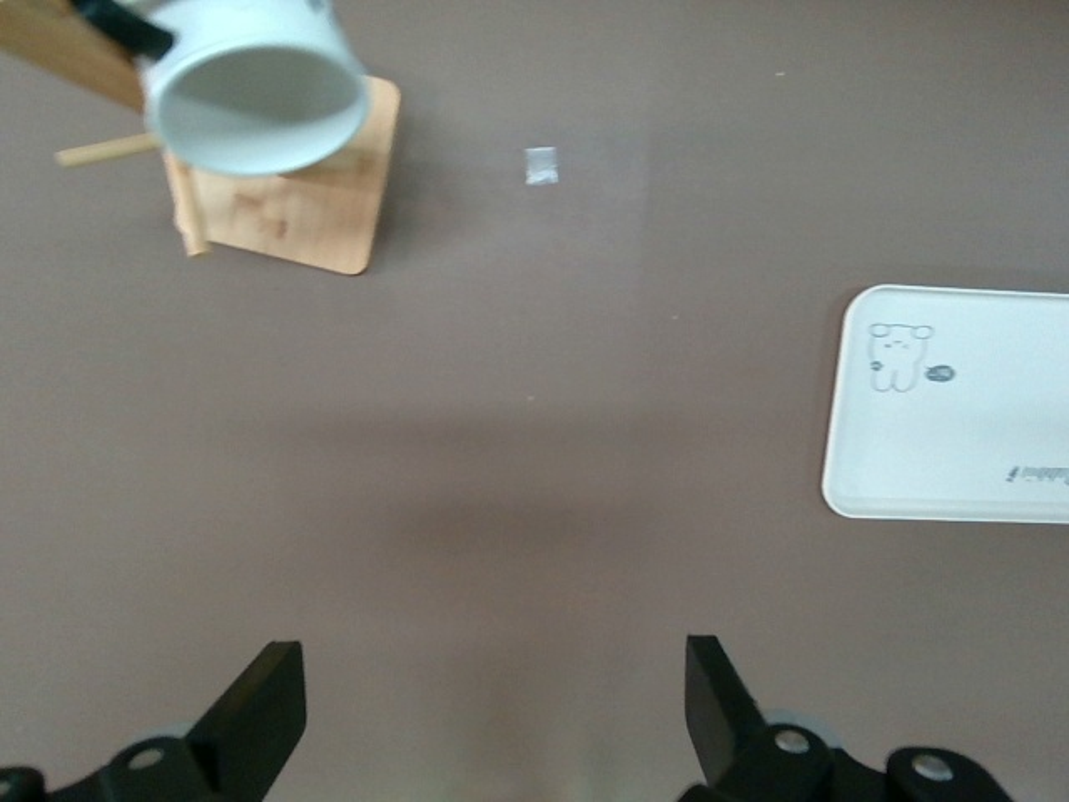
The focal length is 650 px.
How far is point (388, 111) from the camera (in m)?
0.525
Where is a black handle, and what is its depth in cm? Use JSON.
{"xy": [146, 40], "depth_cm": 25.4}
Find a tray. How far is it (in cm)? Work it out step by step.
Pixel: (947, 430)
Edges: (944, 518), (952, 289)
Size in pixels = √((952 - 944)² + (518 - 289)²) = 229 px
Real size ≈ 21.9 cm
Depth = focal length · real size / size in pixels = 650 · 21.9 / 229 = 62.2 cm
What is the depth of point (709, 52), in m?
0.537
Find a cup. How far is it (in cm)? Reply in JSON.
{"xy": [261, 59], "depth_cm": 28.3}
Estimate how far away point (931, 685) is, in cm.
66.4
